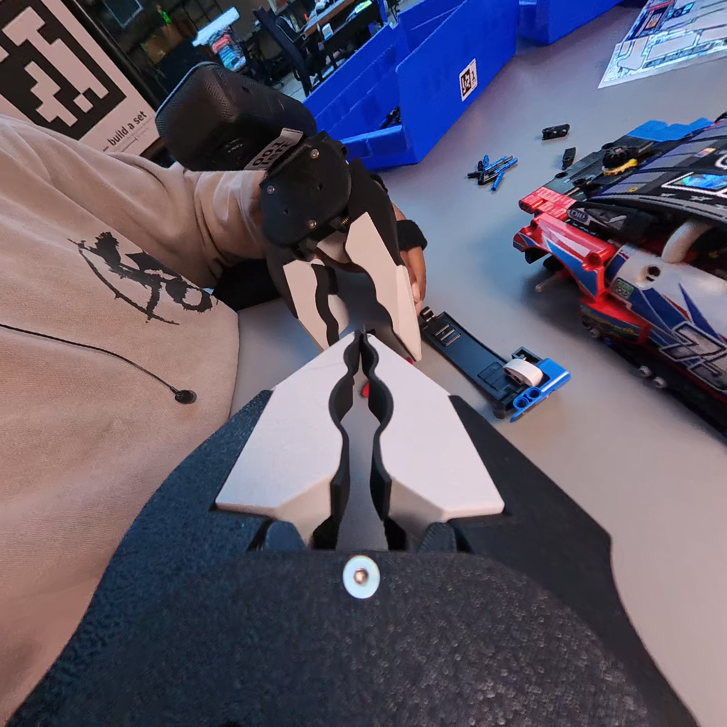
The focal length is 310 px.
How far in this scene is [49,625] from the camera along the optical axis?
185mm

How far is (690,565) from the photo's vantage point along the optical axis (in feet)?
0.385

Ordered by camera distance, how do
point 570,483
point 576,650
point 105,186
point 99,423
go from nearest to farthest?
point 576,650, point 570,483, point 99,423, point 105,186

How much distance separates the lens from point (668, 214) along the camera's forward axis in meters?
0.137

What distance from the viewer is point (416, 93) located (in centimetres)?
35.5

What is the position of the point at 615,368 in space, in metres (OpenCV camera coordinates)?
(0.138, 0.003, 0.167)

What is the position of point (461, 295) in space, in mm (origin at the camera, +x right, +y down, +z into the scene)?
(80, -55, 247)

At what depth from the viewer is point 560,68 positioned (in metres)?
0.379

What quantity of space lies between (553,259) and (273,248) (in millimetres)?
203

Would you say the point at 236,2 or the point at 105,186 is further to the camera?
the point at 236,2

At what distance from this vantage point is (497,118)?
0.380m

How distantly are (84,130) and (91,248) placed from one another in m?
0.484

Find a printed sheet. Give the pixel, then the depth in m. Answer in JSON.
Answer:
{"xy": [668, 43], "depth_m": 0.299}

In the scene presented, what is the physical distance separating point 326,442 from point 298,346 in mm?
237

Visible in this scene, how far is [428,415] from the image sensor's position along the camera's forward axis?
8.7cm

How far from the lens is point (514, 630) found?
44 mm

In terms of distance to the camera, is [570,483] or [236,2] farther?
[236,2]

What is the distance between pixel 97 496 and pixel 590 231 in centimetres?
34.4
